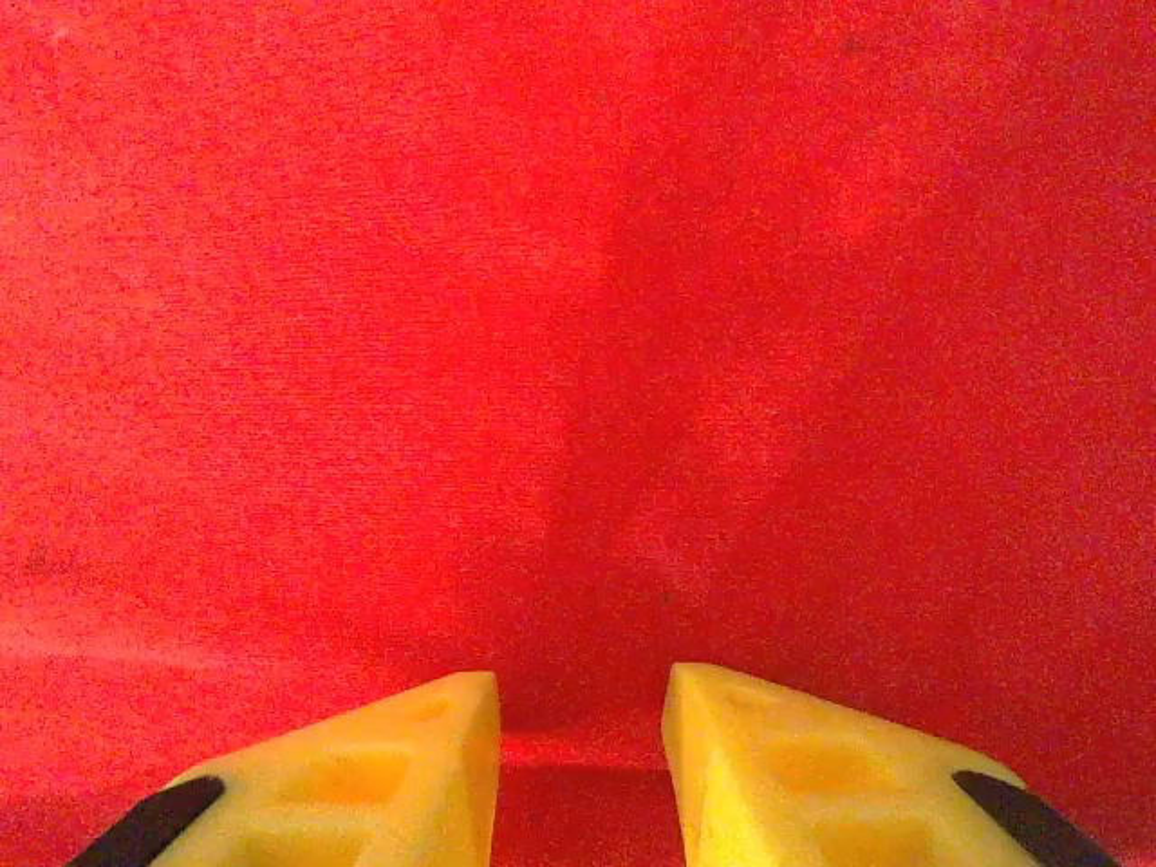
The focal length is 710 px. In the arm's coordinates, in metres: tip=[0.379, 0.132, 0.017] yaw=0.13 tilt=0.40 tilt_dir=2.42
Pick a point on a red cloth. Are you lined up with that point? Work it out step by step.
Red cloth: at (571, 347)
Spot straight below the gripper: (588, 701)
Error right in the image ≈ -0.001 m
Error up in the image ≈ 0.047 m
Image right, in the arm's axes = (cos(yaw), sin(yaw)) = (cos(0.13), sin(0.13)) = (0.992, 0.130)
Image up, in the arm's axes = (-sin(yaw), cos(yaw)) = (-0.130, 0.992)
Move = error right × image right + error up × image up = -0.001 × (0.992, 0.130) + 0.047 × (-0.130, 0.992) = (-0.007, 0.046) m
New position = tip + move = (0.379, 0.132) + (-0.007, 0.046) = (0.372, 0.178) m
Length of the move = √((-0.007)² + 0.046²) = 0.047 m
Lined up (within 0.02 m)? 0.047 ≥ 0.02, so no
